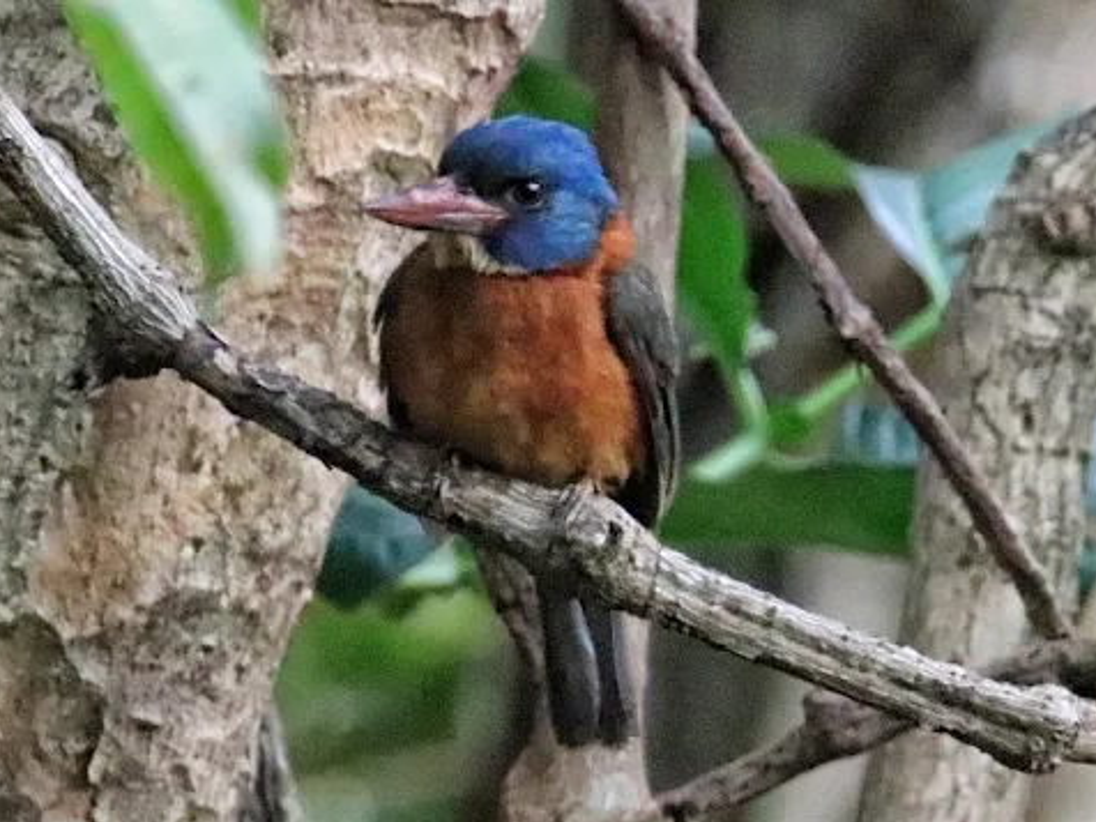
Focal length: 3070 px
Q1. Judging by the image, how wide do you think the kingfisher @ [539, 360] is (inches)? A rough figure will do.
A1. Around 5in

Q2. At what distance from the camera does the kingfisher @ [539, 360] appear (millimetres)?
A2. Around 1268mm

